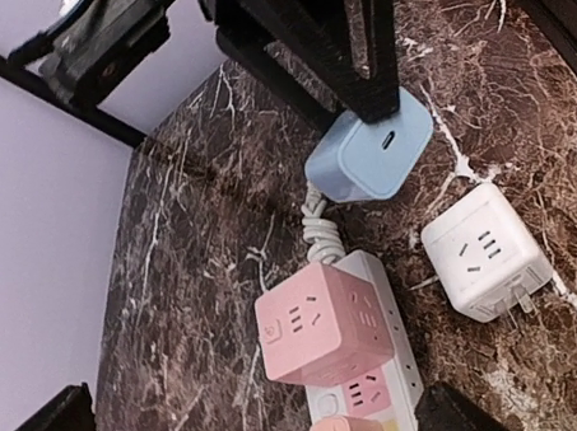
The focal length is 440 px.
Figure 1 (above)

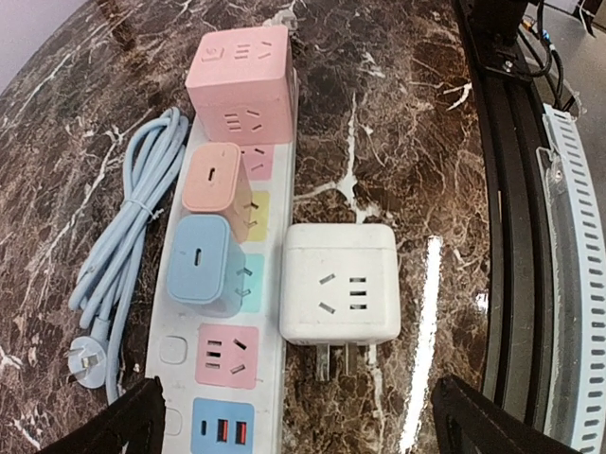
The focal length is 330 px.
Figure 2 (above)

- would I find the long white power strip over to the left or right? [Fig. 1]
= right
